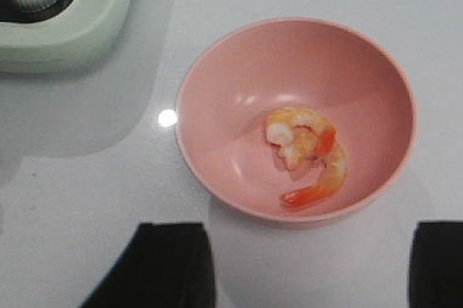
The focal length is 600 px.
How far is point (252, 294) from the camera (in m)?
0.336
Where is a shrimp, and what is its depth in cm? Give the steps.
Location: (334, 173)
Edges: (294, 207), (345, 157)
Size in the image = √((345 − 294)² + (207 − 157)²) = 71 px
Actual size ≈ 4.3 cm
Depth = focal length × actual size ÷ size in the image = 600 × 4.3 ÷ 71 = 36.3 cm
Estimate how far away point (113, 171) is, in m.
0.376
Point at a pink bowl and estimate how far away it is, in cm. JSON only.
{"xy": [269, 65], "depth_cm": 37.9}
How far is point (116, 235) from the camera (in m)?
0.353
